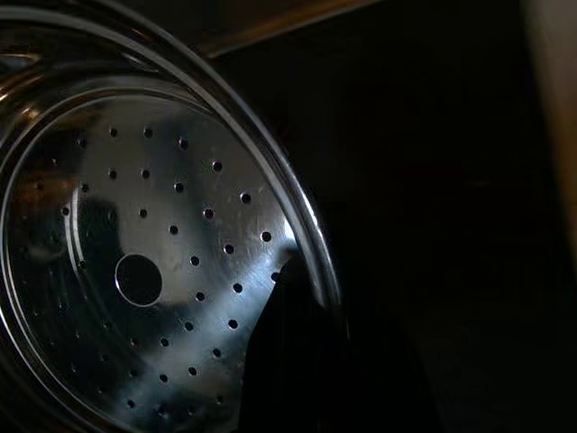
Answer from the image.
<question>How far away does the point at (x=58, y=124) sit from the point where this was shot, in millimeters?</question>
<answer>The distance from the camera to the point at (x=58, y=124) is 176 millimeters.</answer>
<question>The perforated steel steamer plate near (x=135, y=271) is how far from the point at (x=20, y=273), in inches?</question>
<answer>The distance separating the point at (x=20, y=273) and the perforated steel steamer plate near (x=135, y=271) is roughly 2.9 inches.</answer>
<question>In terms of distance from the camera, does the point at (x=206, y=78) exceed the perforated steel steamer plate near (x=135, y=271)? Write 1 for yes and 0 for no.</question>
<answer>0</answer>
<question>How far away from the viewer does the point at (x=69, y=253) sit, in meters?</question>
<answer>Looking through the camera, the point at (x=69, y=253) is about 0.188 meters away.</answer>
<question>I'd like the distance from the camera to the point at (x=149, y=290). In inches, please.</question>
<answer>The point at (x=149, y=290) appears at a camera distance of 6.9 inches.</answer>
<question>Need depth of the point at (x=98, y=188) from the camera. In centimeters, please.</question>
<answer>From the lens, the point at (x=98, y=188) is about 17.6 centimeters away.</answer>
